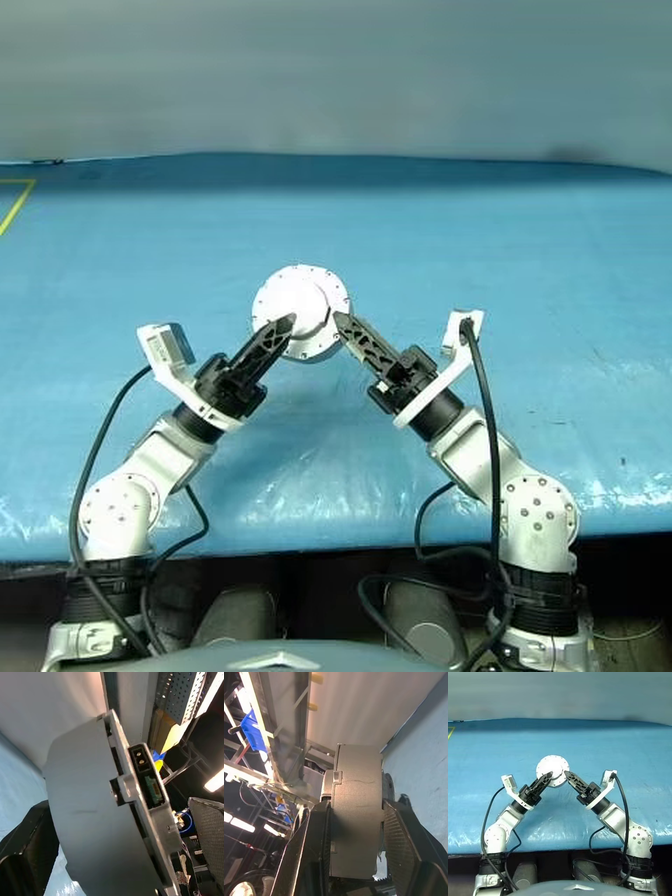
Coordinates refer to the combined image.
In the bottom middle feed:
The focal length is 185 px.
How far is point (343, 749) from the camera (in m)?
0.110
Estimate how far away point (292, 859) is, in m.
0.063
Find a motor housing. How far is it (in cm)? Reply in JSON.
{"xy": [356, 811], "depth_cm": 9.1}
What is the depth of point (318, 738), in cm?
103.3
